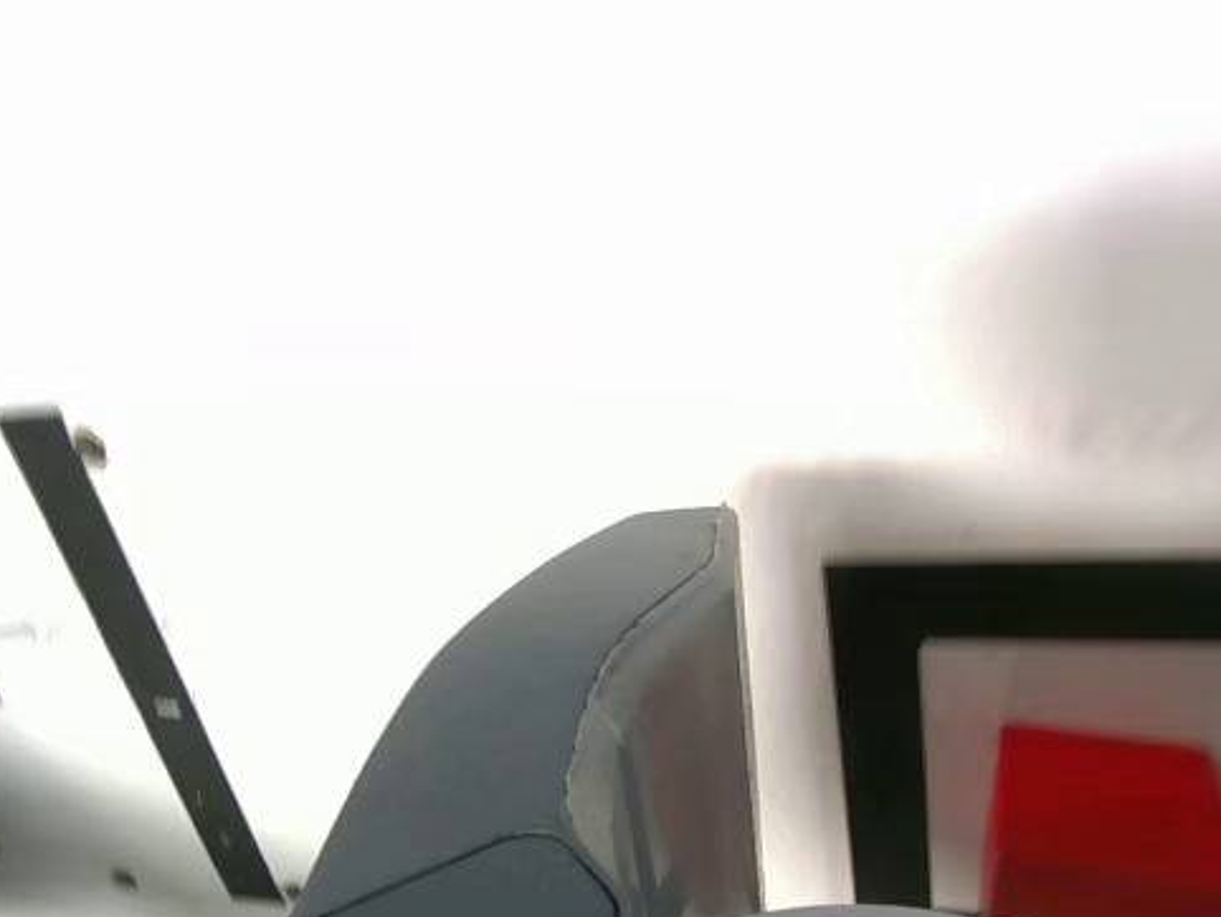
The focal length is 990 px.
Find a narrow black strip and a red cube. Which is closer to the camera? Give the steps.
Narrow black strip: at (140, 654), depth ≈ 25.4 cm
Red cube: at (1115, 839), depth ≈ 17.0 cm
Compare the depths: 17.0 < 25.4
Answer: red cube
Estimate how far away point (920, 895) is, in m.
0.226
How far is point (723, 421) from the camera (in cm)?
18.4
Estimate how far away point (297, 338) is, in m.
0.198
